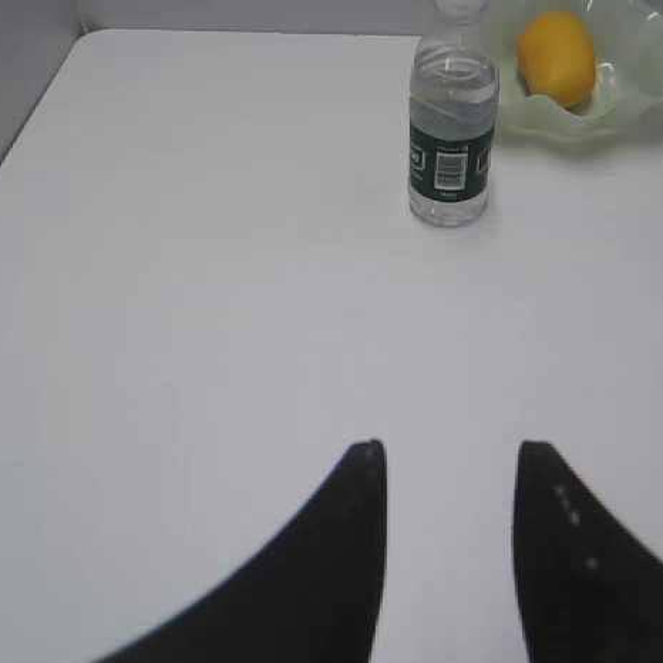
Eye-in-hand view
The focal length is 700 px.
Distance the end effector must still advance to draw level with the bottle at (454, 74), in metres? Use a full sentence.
The forward distance from the fingertips along the tool axis to the bottle at (454, 74) is 0.353 m.
